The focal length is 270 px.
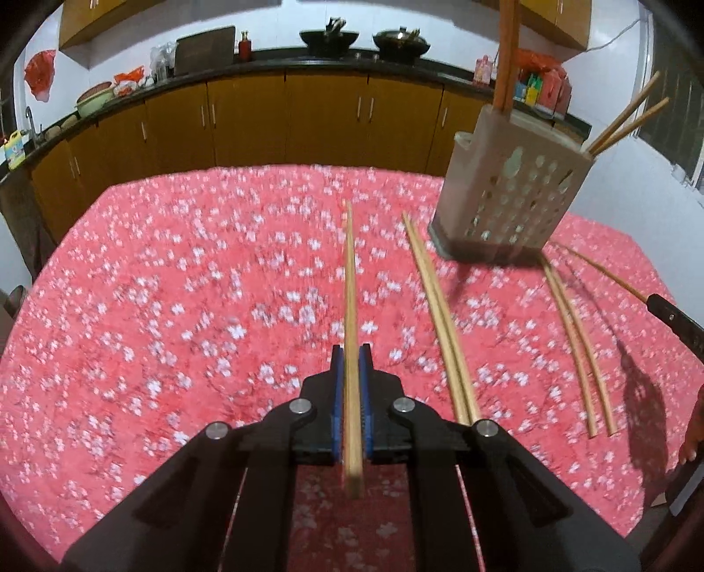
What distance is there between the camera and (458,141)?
0.617 ft

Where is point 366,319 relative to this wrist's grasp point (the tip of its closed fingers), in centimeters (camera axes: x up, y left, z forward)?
(1.2, -1.1, 5.9)

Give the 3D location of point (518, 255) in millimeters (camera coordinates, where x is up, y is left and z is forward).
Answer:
(33, -176, 244)

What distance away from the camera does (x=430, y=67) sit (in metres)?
1.298

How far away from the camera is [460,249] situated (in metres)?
0.235

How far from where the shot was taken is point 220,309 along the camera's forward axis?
7.18 inches

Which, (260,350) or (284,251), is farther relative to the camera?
(284,251)

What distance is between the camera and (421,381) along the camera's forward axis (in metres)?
0.162

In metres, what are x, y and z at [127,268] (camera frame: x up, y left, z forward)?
(0.019, 0.218, 0.197)

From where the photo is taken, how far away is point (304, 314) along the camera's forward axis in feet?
0.614

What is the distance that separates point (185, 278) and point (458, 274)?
238 mm

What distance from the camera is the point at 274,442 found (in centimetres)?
6.2

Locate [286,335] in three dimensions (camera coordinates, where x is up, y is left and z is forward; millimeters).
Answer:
(-32, 43, 175)

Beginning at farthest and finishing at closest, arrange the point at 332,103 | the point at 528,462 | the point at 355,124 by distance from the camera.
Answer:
the point at 355,124, the point at 332,103, the point at 528,462

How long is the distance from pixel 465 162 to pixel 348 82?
1.149 meters

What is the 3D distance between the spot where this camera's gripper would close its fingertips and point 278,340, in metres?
0.063

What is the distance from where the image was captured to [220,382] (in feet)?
0.480

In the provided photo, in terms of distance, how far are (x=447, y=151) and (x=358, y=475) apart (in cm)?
153.4

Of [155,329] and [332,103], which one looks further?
[332,103]

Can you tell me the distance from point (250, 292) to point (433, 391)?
14.7cm

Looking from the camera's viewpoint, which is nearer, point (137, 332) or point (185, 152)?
point (137, 332)

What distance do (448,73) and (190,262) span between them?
6.512ft

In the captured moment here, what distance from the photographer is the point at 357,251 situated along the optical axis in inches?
9.36

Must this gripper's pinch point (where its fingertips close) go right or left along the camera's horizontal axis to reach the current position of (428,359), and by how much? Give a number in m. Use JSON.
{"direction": "right", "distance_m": 0.053}

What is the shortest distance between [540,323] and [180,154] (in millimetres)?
1574

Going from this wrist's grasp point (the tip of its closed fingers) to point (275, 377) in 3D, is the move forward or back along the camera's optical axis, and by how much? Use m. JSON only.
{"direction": "forward", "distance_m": 0.024}

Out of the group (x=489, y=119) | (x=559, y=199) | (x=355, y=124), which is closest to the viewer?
(x=489, y=119)
